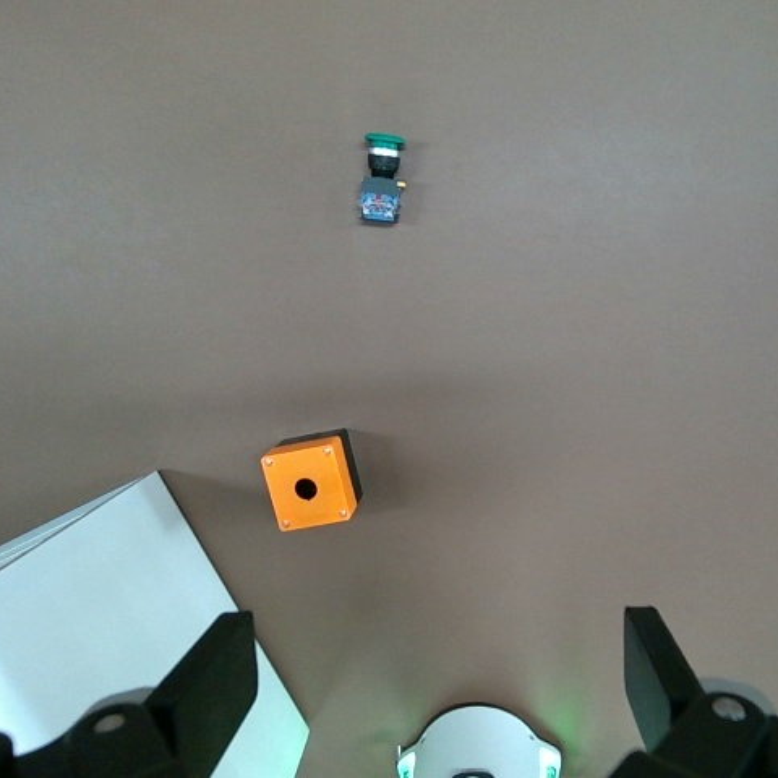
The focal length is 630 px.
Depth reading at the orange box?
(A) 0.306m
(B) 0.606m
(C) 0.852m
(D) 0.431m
(B) 0.606m
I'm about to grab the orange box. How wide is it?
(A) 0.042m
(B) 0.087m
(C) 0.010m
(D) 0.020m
(B) 0.087m
